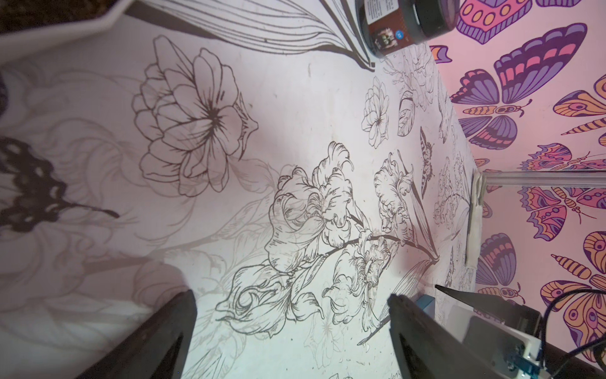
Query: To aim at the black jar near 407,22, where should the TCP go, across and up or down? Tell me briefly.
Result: 8.6 centimeters right and 12.0 centimeters up should do it.
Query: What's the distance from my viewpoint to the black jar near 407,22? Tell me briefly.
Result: Maybe 16.4 centimeters.
